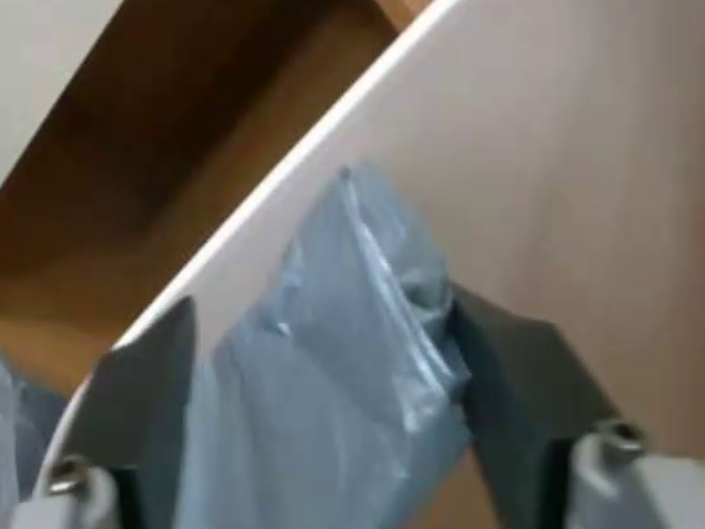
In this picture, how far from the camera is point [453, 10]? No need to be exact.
18 centimeters
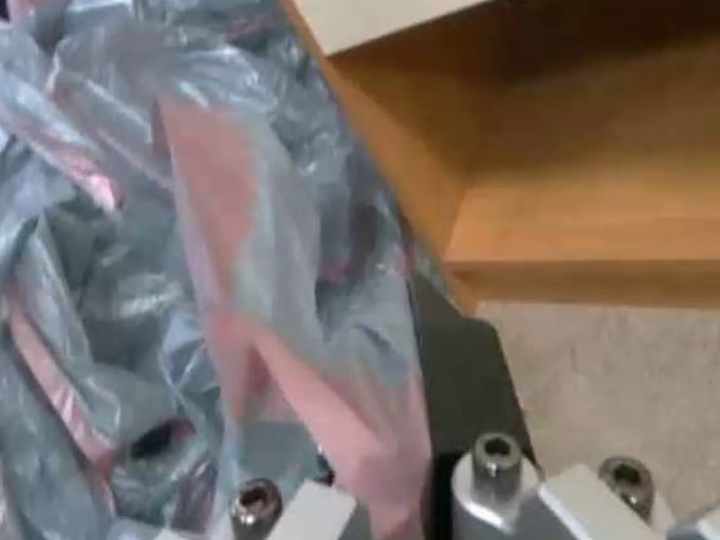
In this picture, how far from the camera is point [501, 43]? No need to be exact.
72 centimeters
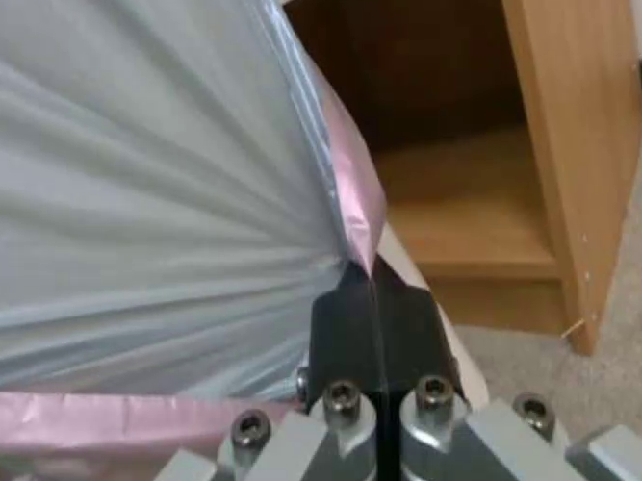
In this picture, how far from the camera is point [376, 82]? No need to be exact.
76 centimeters
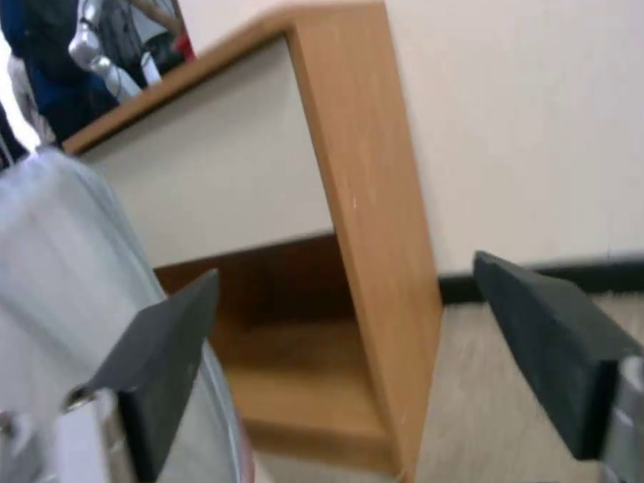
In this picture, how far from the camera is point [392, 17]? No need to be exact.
58 centimeters
